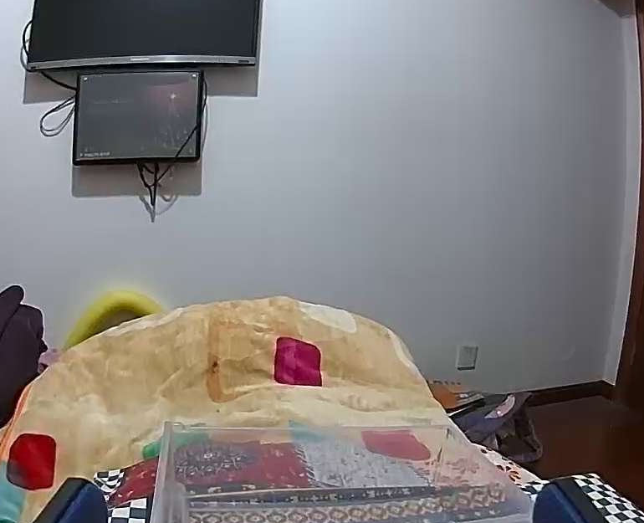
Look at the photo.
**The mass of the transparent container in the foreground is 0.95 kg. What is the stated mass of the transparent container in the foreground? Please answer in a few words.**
0.95 kg

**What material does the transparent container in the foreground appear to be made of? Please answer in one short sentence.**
It appears to be made of clear plastic.

**Depth of the wall-mounted black television located at column 146, row 5 from the viewer?**
Roughly 1.42 meters

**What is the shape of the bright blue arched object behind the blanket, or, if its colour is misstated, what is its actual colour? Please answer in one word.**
Yellow

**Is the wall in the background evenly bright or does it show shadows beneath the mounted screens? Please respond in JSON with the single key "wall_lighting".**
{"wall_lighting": "shadows beneath the mounted screens"}

